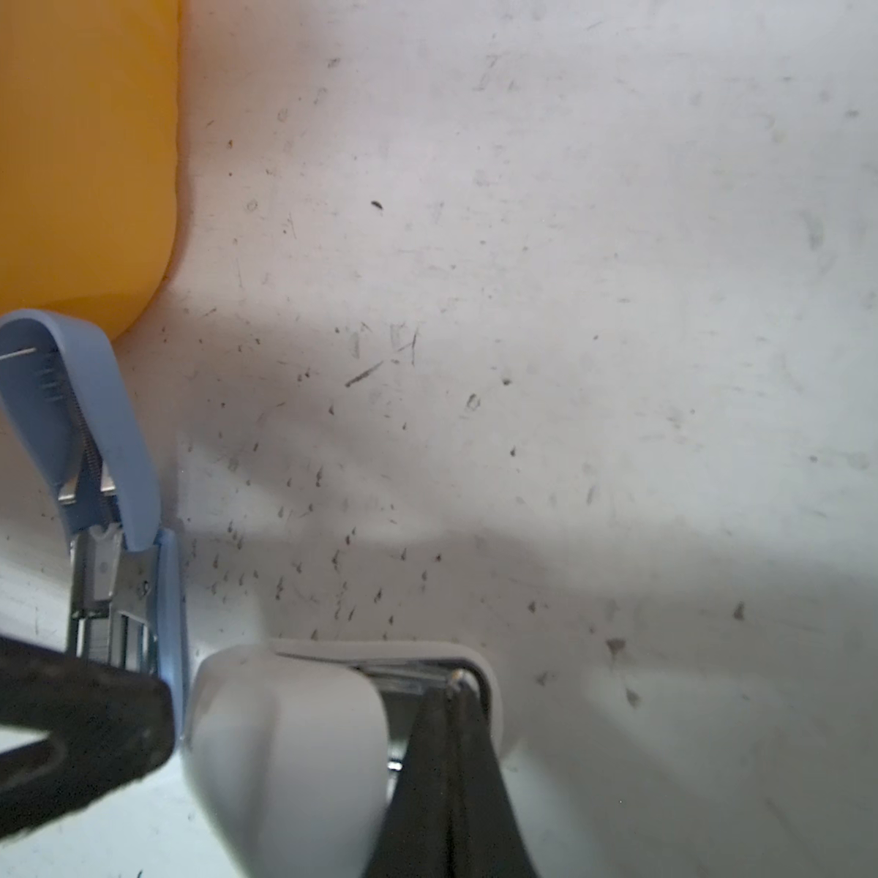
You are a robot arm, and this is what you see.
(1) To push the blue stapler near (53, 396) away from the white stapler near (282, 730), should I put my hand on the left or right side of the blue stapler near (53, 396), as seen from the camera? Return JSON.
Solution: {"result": "right"}
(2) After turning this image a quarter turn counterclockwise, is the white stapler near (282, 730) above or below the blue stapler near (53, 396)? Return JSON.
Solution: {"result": "above"}
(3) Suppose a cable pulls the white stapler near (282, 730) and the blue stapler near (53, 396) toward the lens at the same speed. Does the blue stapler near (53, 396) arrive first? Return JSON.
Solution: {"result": "no"}
